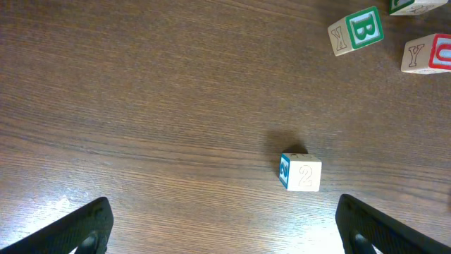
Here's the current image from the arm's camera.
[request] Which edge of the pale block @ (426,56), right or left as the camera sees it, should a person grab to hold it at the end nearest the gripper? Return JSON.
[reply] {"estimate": "left"}
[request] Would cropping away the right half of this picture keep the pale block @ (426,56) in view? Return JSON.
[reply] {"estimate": "no"}
